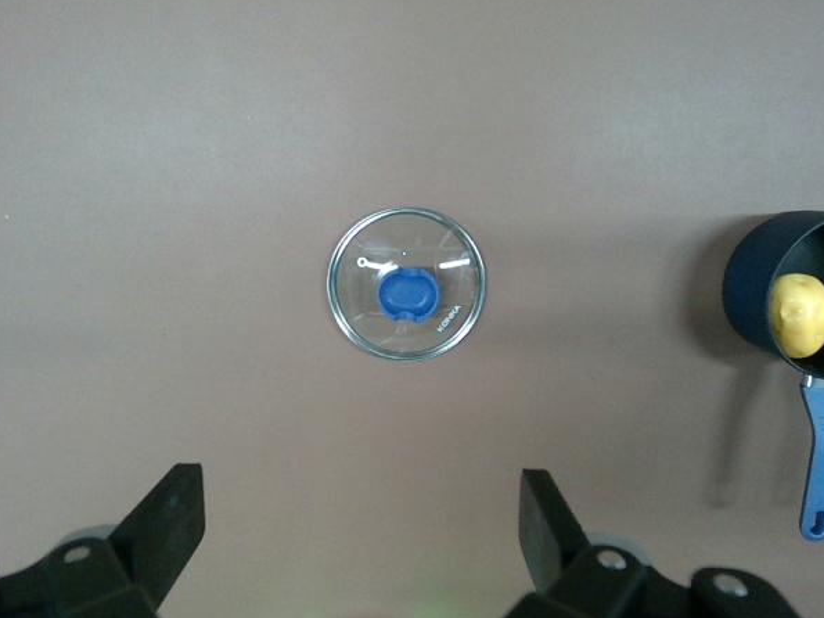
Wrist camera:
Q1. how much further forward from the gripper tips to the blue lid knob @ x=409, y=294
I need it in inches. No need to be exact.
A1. 15 inches

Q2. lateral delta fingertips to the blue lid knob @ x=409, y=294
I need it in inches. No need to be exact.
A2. right by 1 inch

